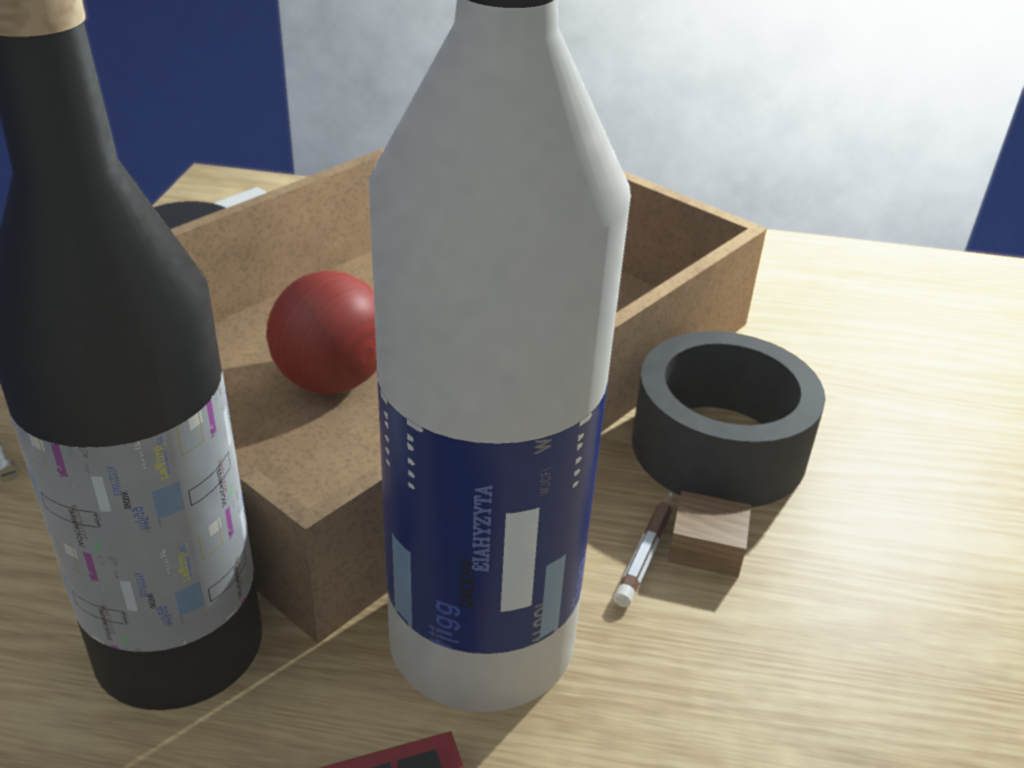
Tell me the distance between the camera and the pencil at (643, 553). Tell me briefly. 518 mm from the camera.
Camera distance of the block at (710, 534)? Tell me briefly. Maybe 513 mm.
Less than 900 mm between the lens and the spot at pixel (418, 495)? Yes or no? Yes
